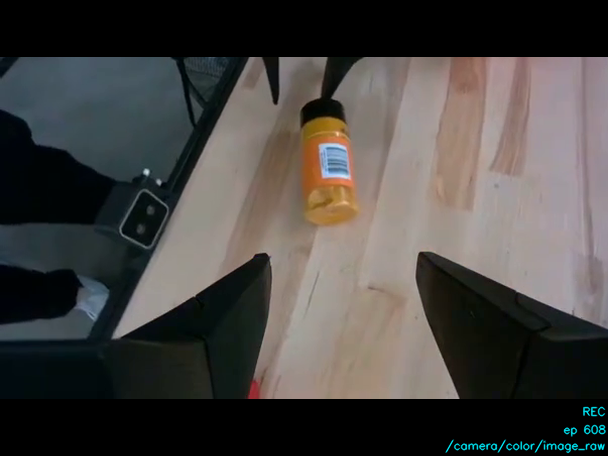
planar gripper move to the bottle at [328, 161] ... 0.5cm left, 0.1cm up
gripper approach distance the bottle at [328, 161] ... 18.0cm
